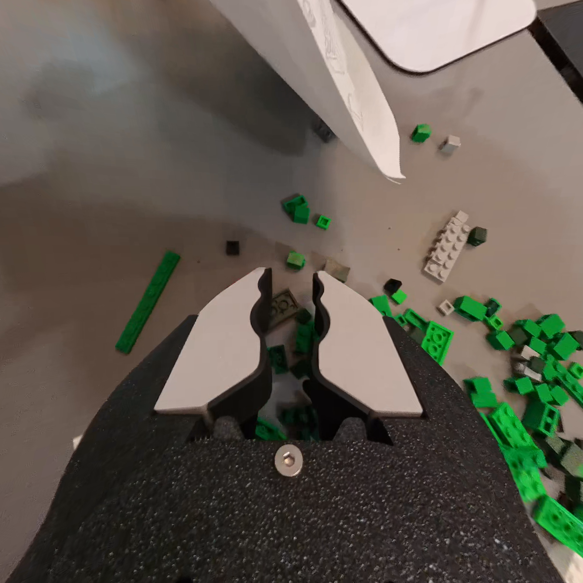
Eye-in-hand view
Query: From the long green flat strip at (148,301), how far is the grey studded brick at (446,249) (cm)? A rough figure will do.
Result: roughly 19 cm
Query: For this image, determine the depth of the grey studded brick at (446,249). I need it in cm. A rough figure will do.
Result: roughly 16 cm
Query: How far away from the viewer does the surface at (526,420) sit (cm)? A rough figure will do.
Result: roughly 15 cm
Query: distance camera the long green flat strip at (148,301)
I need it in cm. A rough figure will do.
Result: roughly 15 cm
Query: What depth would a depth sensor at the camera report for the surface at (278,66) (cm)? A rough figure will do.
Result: roughly 9 cm
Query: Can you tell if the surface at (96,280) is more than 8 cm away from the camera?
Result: yes
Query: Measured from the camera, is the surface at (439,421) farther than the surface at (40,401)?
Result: no
